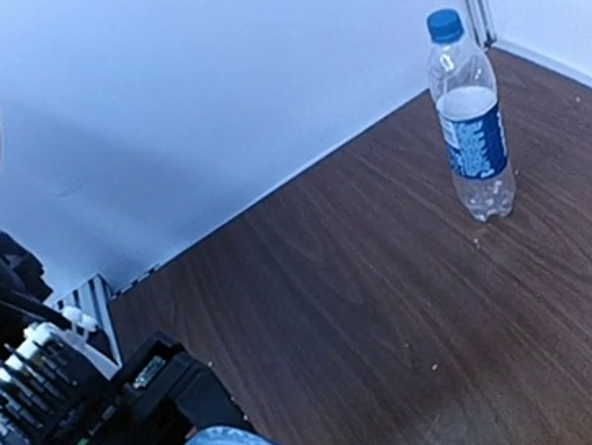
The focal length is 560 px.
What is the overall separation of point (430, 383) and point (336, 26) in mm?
502

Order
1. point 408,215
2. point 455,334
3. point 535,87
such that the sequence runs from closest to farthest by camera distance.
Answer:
point 455,334
point 408,215
point 535,87

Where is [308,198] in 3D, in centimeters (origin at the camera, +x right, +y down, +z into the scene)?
(1.6, -3.1, 72.4)

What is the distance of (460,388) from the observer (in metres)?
0.46

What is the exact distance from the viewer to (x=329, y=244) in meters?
0.65

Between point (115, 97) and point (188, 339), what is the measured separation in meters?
0.31

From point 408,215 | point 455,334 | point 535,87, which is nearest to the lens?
point 455,334

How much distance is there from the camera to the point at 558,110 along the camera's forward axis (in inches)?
25.84

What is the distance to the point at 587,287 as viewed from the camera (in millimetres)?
478

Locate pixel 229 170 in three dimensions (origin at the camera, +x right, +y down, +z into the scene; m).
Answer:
(-0.094, -0.073, 0.781)

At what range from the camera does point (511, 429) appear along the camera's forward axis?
0.42m

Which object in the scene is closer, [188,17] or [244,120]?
[188,17]

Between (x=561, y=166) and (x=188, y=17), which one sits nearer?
(x=561, y=166)

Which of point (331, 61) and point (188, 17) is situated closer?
point (188, 17)

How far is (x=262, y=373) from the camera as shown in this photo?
55.6 centimetres

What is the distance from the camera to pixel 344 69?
787 mm

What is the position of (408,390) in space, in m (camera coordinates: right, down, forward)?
(0.103, 0.151, 0.483)

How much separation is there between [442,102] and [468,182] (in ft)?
0.32

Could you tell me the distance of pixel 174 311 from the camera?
0.67m

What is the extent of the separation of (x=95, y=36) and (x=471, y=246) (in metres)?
0.49

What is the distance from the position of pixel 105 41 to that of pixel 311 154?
0.35 m

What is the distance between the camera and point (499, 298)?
51.1 centimetres

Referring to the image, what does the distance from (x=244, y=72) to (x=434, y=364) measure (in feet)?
1.46
